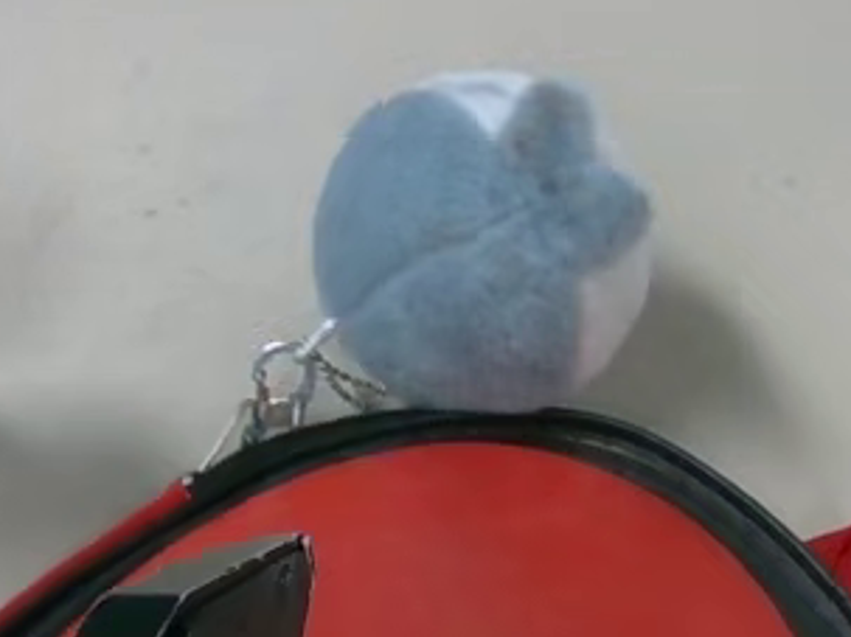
Query: How wide is the small grey-and-white plush toy from the gripper's point of view? Round it.
Result: 7 centimetres wide.
